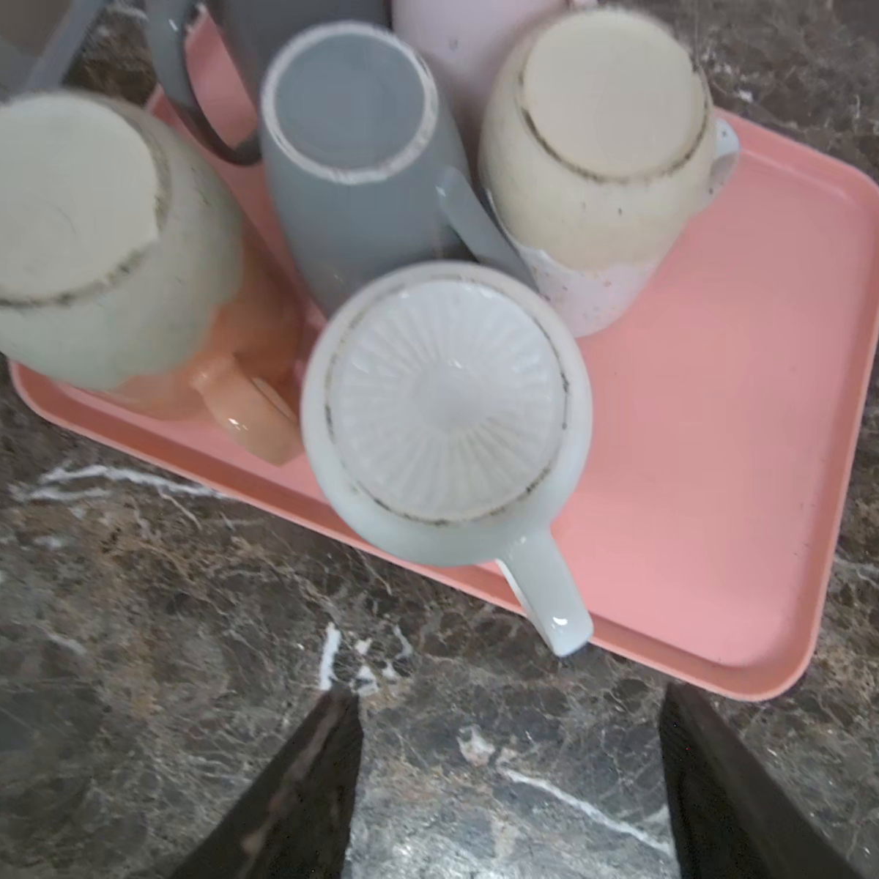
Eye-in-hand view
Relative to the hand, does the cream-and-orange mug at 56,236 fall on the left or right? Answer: left
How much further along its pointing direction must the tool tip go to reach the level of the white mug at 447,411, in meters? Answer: approx. 0.075 m
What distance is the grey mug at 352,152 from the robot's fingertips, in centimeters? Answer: approx. 14.8 cm
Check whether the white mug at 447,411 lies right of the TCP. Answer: no
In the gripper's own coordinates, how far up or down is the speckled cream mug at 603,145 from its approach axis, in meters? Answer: 0.096 m up
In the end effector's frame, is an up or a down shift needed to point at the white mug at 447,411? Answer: up
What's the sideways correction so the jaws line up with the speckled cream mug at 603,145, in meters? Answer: 0.034 m to the right
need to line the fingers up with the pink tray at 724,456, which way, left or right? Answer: right
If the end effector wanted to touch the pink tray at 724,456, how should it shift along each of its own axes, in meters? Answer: 0.111 m to the right / 0.029 m down / 0.154 m forward
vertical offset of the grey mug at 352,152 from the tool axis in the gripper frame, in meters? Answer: 0.094 m up
